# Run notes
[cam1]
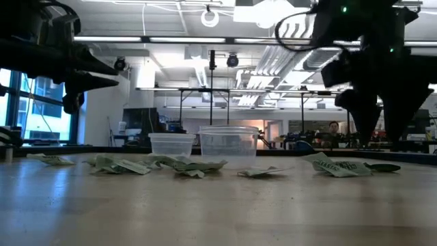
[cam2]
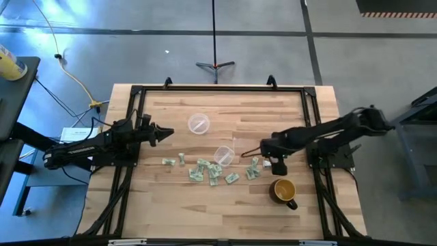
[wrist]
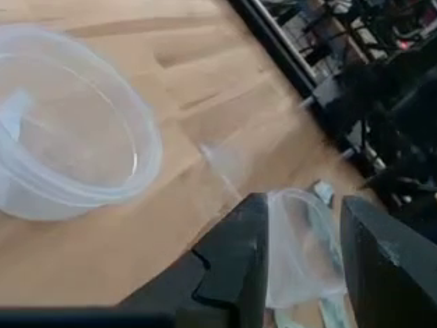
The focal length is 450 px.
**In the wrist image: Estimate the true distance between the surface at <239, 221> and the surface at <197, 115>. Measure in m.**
Around 0.360 meters.

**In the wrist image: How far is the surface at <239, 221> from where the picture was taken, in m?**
I'd say 0.090 meters.

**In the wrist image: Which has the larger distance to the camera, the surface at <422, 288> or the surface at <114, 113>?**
That would be the surface at <114, 113>.

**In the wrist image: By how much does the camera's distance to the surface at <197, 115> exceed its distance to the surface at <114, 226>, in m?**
0.156 meters, approximately.

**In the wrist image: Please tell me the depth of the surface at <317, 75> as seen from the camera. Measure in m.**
Maybe 0.798 meters.

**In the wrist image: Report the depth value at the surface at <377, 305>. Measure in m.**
Looks like 0.080 meters.

